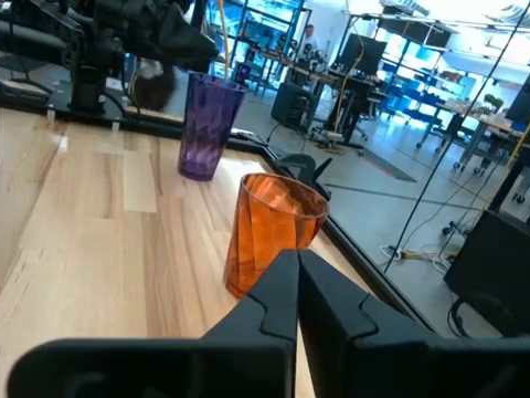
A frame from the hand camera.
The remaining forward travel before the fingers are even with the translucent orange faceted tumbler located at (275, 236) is 0.193 m.
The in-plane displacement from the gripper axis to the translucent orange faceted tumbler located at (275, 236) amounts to 0.004 m left and 0.085 m down.
